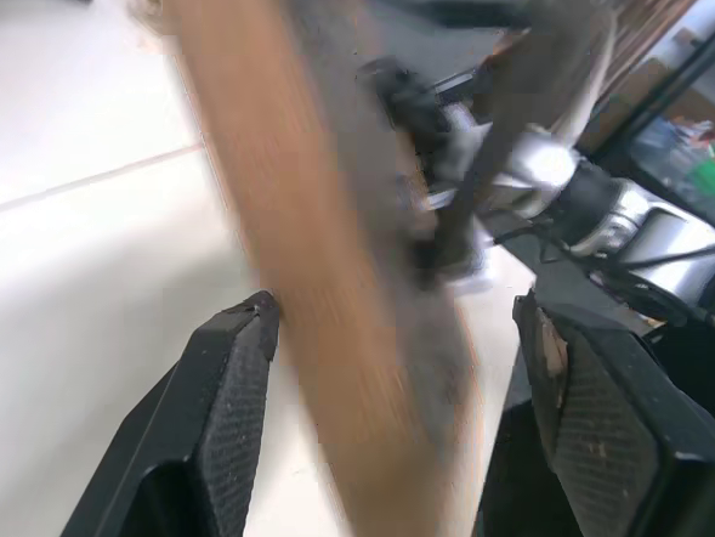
the spot at pixel (355,422) depth (from camera): 9.8 cm
the spot at pixel (629,403) distance from lens: 6.2 cm
the spot at pixel (291,180) depth (from camera): 9.9 cm
the spot at pixel (145,431) distance from lens: 6.2 cm
